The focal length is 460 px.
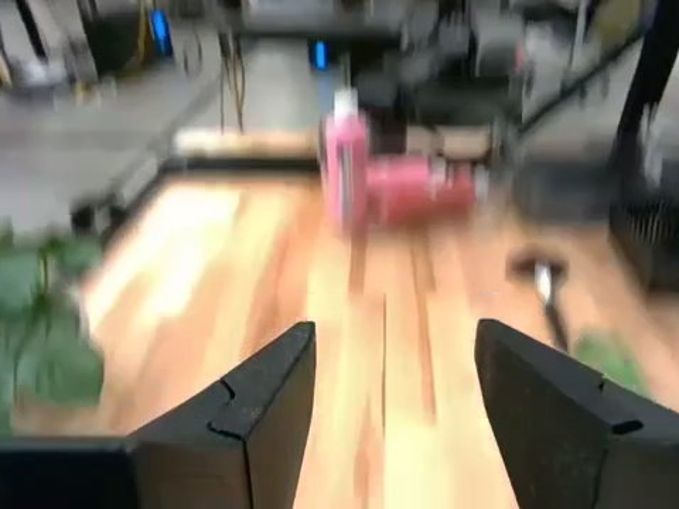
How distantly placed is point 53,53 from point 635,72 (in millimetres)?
4694

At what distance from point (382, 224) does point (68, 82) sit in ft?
14.298

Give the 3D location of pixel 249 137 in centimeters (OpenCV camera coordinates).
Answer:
(-16.5, -21.5, 85.5)

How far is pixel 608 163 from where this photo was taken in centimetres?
68.1

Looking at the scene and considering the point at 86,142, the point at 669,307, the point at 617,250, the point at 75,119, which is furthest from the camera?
the point at 75,119

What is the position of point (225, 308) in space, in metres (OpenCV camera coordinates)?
(-0.122, 0.059, 0.498)

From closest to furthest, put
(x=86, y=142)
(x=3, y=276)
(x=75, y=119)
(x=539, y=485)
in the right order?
(x=539, y=485) → (x=3, y=276) → (x=86, y=142) → (x=75, y=119)

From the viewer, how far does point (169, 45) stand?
4546mm

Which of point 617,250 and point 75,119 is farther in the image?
point 75,119

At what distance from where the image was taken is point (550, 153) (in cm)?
73.7

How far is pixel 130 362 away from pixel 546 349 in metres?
0.437

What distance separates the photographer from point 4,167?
113.00 inches

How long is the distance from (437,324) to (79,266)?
0.333 m

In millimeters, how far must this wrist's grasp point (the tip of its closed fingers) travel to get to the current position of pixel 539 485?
43

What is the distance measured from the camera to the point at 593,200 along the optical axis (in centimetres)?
56.5

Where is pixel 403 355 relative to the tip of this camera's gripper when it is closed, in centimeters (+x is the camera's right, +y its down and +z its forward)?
(4.7, 7.6, 32.4)

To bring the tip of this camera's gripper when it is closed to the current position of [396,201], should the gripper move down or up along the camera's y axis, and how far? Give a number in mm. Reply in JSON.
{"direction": "up", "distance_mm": 88}

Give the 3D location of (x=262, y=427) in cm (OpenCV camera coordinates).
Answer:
(-1.1, 2.5, 6.7)

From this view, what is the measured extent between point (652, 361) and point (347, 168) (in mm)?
373

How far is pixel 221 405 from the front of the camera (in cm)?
6.7

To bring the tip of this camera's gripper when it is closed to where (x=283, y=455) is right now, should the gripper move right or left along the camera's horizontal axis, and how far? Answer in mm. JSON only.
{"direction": "left", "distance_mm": 24}

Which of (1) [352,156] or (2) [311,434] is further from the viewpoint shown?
(1) [352,156]

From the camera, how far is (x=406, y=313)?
481mm

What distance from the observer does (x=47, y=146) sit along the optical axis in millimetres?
3109

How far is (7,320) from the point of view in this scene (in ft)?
1.195

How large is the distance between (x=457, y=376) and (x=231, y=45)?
107.0cm

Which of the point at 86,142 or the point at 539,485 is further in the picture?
the point at 86,142
